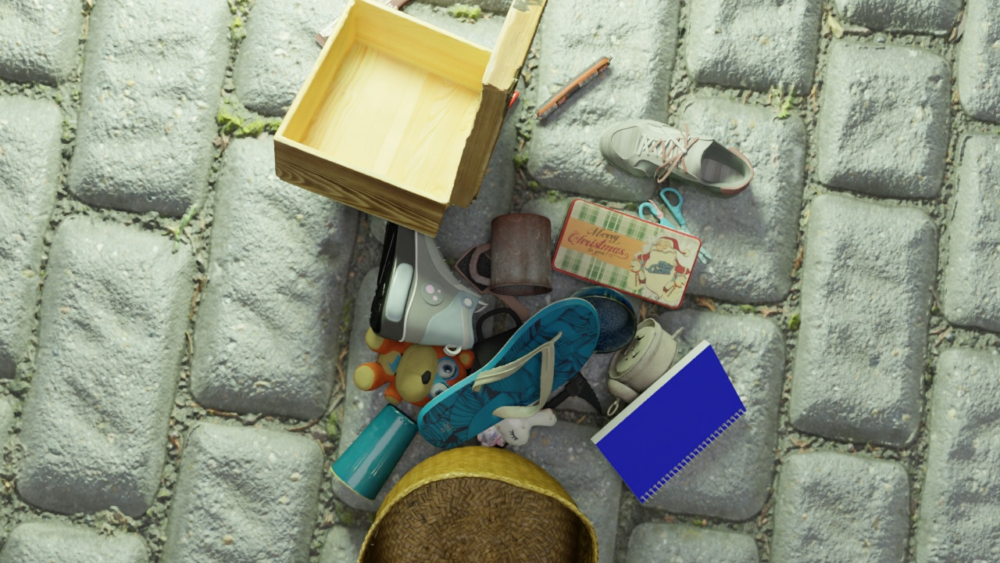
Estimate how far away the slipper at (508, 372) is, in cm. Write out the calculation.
Opposite edges: (431, 444), (595, 308)
Physical size across the view ≈ 28.8 cm
Size in the image = sqrt((595 - 431)^2 + (444 - 308)^2) = 213 px
Focal length ≈ 720 px
Distance = focal length * physical size / size in the image = 720 * 28.8 / 213 = 97.4 cm
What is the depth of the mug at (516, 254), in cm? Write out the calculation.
Opposite edges: (520, 213), (520, 296)
Physical size across the view ≈ 12.0 cm
Size in the image = 296 - 213 = 83 px
Distance = focal length * physical size / size in the image = 720 * 12.0 / 83 = 104.1 cm
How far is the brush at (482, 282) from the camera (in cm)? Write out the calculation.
Opposite edges: (480, 244), (524, 320)
Physical size across the view ≈ 13.1 cm
Size in the image = sqrt((524 - 480)^2 + (320 - 244)^2) = 88 px
Distance = focal length * physical size / size in the image = 720 * 13.1 / 88 = 107.2 cm
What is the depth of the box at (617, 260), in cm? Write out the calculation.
Opposite edges: (560, 231), (691, 274)
Physical size across the view ≈ 20.4 cm
Size in the image = sqrt((691 - 560)^2 + (274 - 231)^2) = 138 px
Distance = focal length * physical size / size in the image = 720 * 20.4 / 138 = 106.4 cm
